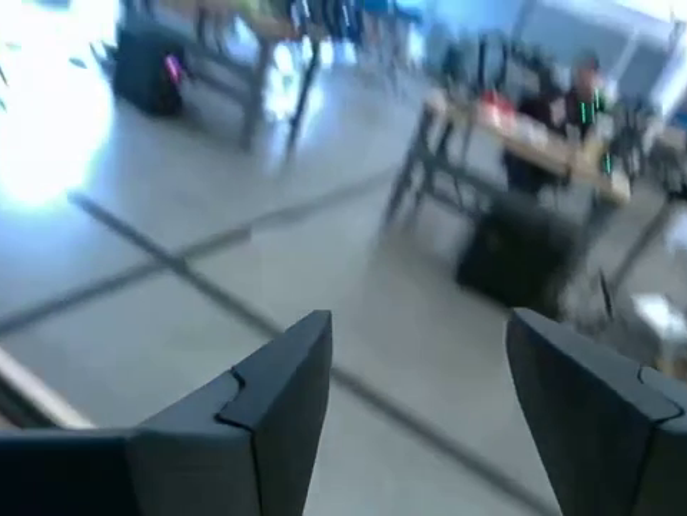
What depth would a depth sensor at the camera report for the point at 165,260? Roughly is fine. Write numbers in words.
two hundred eleven centimetres
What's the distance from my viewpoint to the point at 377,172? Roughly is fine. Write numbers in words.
three hundred seventy-one centimetres
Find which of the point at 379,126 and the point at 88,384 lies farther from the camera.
the point at 379,126
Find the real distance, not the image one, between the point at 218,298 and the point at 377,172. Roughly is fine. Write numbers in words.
two hundred six centimetres
